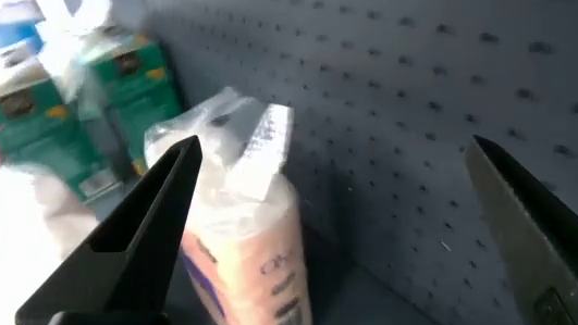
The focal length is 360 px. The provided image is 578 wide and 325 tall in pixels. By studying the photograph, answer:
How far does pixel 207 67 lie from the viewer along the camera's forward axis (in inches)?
19.78

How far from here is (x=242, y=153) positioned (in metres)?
0.289

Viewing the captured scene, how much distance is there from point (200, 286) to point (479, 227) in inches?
9.98

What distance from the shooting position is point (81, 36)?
561 mm

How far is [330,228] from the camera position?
432 mm

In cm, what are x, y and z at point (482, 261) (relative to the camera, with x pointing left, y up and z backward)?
(-15.9, -8.1, -28.1)

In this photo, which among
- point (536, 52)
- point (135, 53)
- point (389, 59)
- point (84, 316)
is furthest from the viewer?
point (135, 53)

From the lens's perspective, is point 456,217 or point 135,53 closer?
point 456,217

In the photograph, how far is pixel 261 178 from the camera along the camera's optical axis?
25.3 centimetres

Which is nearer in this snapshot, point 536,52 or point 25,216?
point 536,52

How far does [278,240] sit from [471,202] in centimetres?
15.1

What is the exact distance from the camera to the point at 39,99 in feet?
1.530

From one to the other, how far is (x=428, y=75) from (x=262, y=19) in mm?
193

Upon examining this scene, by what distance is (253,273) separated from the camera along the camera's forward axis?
0.893ft

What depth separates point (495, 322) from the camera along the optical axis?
0.299m

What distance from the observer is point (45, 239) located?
252 millimetres

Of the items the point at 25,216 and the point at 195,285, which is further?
the point at 195,285

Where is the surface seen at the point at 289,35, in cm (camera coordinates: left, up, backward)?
(-0.1, 12.5, -34.5)

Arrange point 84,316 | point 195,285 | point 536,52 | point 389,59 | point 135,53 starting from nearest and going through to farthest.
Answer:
point 84,316, point 536,52, point 389,59, point 195,285, point 135,53

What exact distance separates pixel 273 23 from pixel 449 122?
0.201 metres

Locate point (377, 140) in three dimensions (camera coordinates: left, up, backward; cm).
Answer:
(-7.9, 2.0, -31.2)

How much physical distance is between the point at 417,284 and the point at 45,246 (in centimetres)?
32.4

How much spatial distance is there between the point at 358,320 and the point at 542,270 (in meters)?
0.321
